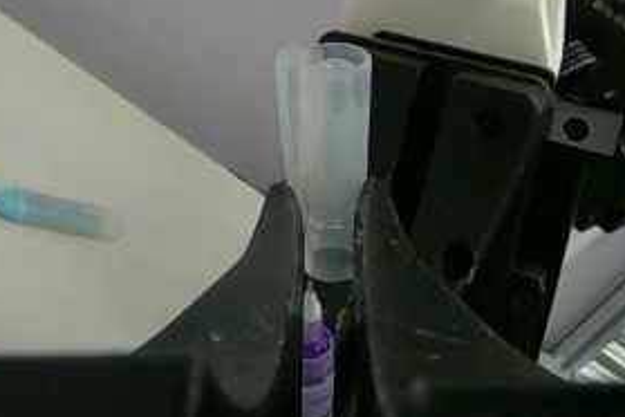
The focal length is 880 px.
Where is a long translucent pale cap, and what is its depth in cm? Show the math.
Pixel: (323, 79)
Opposite edges: (285, 162), (366, 162)
Size in the image = 366 − 285 = 81 px
Actual size ≈ 1.3 cm
Distance from the camera = focal length × actual size ÷ size in the image = 880 × 1.3 ÷ 81 = 14.1 cm
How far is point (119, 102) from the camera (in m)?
0.758
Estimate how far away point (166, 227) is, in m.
0.662
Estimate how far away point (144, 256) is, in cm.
61.9
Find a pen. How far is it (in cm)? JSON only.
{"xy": [25, 207], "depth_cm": 56.7}
